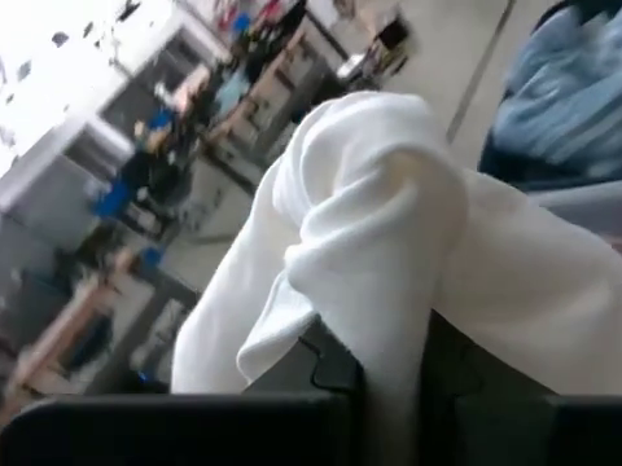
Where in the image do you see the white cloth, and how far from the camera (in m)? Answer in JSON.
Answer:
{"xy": [397, 339], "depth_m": 0.079}

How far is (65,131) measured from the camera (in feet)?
11.383

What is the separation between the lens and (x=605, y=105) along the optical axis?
29.6 cm

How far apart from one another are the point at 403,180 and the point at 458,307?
40 mm

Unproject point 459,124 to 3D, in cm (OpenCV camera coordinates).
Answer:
(87.5, -63.7, 240.7)

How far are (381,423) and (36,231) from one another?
3858 mm

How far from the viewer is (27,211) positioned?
3.304 metres

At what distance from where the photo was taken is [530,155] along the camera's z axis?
35.5cm

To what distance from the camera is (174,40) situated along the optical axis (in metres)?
3.726

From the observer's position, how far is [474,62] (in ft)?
8.918

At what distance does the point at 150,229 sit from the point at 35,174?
36.83 inches

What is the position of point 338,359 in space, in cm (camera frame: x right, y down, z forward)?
(0.5, 2.0, 6.7)

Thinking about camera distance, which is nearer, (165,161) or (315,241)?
(315,241)

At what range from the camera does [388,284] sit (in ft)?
0.274

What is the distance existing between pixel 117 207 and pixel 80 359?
1232mm

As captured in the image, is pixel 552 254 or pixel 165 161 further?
pixel 165 161

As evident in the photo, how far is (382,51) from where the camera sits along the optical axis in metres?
3.778

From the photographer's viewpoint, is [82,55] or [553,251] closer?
[553,251]
